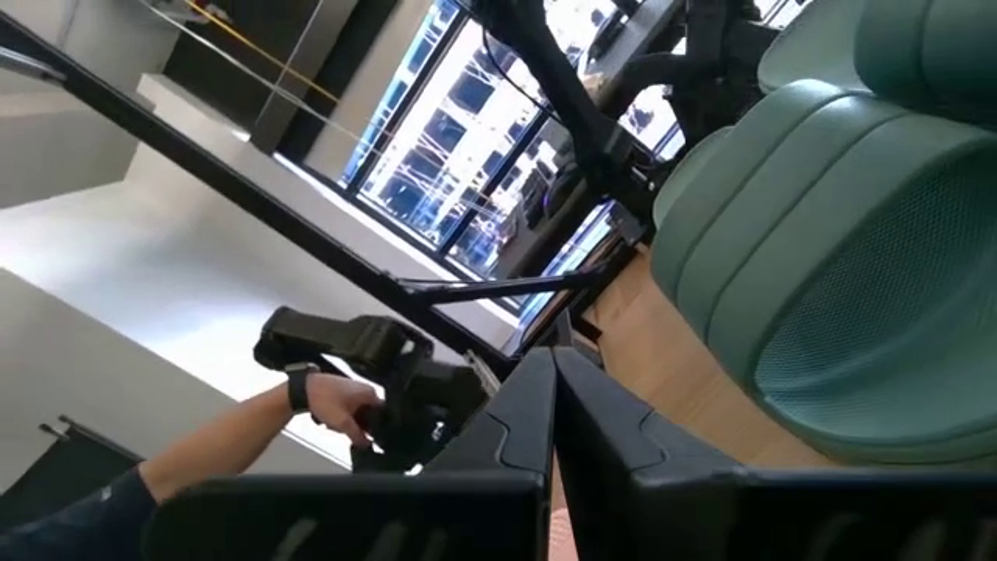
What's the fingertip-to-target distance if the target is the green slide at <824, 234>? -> 102 mm
